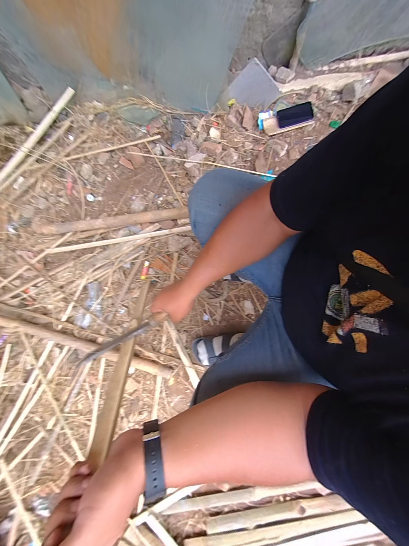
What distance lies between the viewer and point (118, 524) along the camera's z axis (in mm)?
191

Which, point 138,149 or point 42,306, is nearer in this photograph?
point 42,306

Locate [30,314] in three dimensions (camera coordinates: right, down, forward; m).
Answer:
(-0.645, 0.152, 0.720)

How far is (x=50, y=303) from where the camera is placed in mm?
754

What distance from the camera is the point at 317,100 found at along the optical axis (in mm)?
825

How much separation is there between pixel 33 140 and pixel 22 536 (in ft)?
4.764

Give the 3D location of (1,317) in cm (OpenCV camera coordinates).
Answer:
(-71.5, 15.7, 68.5)

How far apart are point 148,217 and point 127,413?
0.726 meters

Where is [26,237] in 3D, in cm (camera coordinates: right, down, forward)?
(-73.9, -14.9, 80.6)

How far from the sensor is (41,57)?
2.548 feet

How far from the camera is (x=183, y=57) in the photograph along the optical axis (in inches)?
31.71

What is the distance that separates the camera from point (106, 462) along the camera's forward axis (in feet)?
0.709

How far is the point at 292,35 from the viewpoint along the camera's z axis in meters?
0.731

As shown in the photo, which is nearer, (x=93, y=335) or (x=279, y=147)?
(x=93, y=335)

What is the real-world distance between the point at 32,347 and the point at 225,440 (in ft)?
2.658

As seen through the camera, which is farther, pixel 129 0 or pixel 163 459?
pixel 129 0

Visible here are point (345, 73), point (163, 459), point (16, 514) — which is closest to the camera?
point (163, 459)

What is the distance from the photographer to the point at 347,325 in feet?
0.752

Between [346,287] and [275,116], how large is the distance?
91.5 cm

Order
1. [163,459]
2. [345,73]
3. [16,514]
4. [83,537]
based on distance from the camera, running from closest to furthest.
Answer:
[83,537] → [163,459] → [16,514] → [345,73]

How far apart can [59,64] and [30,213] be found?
61.8cm

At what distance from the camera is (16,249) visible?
31.29 inches

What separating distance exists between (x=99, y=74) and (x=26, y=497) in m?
1.626
